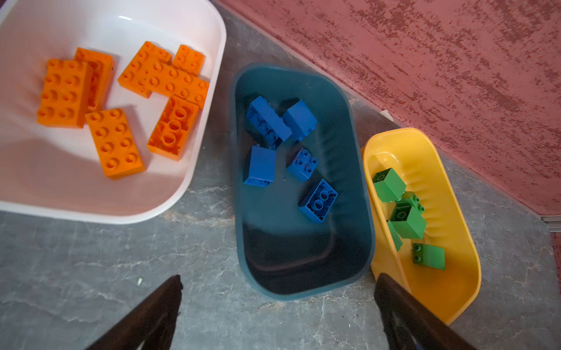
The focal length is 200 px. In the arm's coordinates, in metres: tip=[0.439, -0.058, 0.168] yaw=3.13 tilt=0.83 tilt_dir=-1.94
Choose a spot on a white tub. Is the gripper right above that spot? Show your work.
White tub: at (60, 194)
Going straight down, the gripper lands at: (239, 264)
Gap right in the picture: about -0.164 m
Gap up in the picture: about 0.059 m
Picture right, in the arm's axes = (cos(yaw), sin(yaw)) = (cos(3.13), sin(3.13)) = (-1.000, 0.012)
Picture up, in the arm's axes = (-sin(yaw), cos(yaw)) = (-0.012, -1.000)
Move = gap right * picture right + gap up * picture up = -0.164 * (-1.000, 0.012) + 0.059 * (-0.012, -1.000) = (0.163, -0.061) m
New position = tip + move = (0.439, -0.058) + (0.163, -0.061) = (0.602, -0.119) m
Length of the move = sqrt(0.163^2 + (-0.061)^2) = 0.174 m
Lined up (within 0.02 m)? 0.174 >= 0.02, so no
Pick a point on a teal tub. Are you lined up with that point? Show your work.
Teal tub: at (304, 260)
Going straight down, the gripper lands at: (239, 264)
Gap right in the picture: about 0.097 m
Gap up in the picture: about -0.006 m (measured in the arm's xy plane; from this camera angle, the point appears above the landing spot)
Picture right, in the arm's axes = (cos(yaw), sin(yaw)) = (cos(3.13), sin(3.13)) = (-1.000, 0.012)
Picture up, in the arm's axes = (-sin(yaw), cos(yaw)) = (-0.012, -1.000)
Move = gap right * picture right + gap up * picture up = 0.097 * (-1.000, 0.012) + (-0.006) * (-0.012, -1.000) = (-0.097, 0.007) m
New position = tip + move = (0.439, -0.058) + (-0.097, 0.007) = (0.342, -0.051) m
Length of the move = sqrt((-0.097)^2 + 0.007^2) = 0.097 m
Lined up (within 0.02 m)? 0.097 >= 0.02, so no
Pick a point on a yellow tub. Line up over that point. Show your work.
Yellow tub: at (449, 294)
Going straight down, the gripper lands at: (239, 264)
Gap right in the picture: about 0.314 m
Gap up in the picture: about -0.055 m
Picture right, in the arm's axes = (cos(yaw), sin(yaw)) = (cos(3.13), sin(3.13)) = (-1.000, 0.012)
Picture up, in the arm's axes = (-sin(yaw), cos(yaw)) = (-0.012, -1.000)
Move = gap right * picture right + gap up * picture up = 0.314 * (-1.000, 0.012) + (-0.055) * (-0.012, -1.000) = (-0.313, 0.059) m
New position = tip + move = (0.439, -0.058) + (-0.313, 0.059) = (0.126, 0.001) m
Length of the move = sqrt((-0.313)^2 + 0.059^2) = 0.319 m
Lined up before the move (within 0.02 m)? 0.319 >= 0.02, so no
